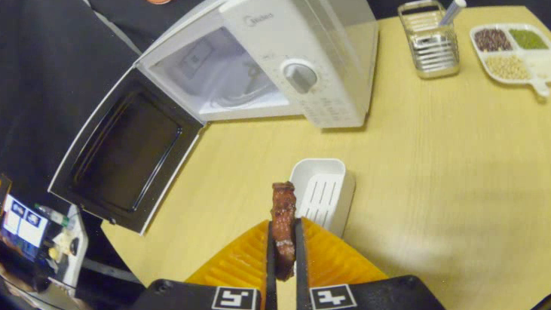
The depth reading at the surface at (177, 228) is 442 mm.
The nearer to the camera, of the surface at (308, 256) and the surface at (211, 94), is the surface at (308, 256).
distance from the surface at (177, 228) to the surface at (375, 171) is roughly 389 mm
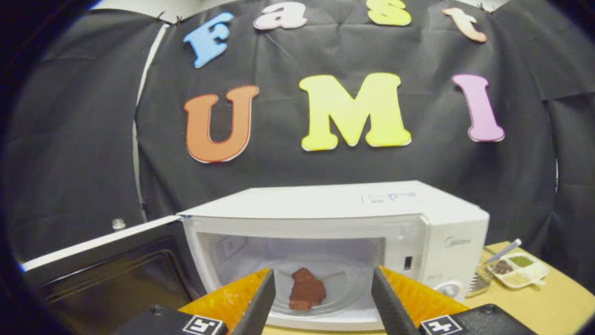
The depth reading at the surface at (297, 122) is 703 mm.
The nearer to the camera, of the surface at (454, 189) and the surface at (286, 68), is the surface at (454, 189).
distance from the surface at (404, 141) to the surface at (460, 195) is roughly 289 mm
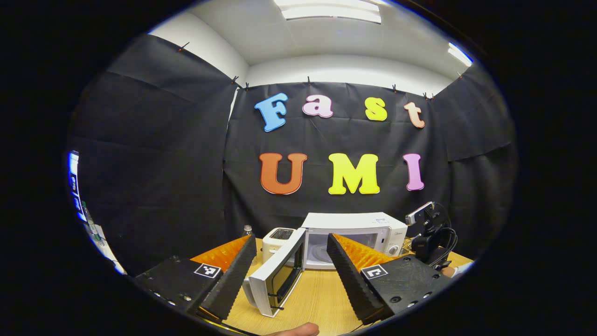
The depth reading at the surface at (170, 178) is 583 mm.
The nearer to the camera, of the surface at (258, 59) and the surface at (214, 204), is the surface at (214, 204).
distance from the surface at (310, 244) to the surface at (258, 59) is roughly 2393 mm
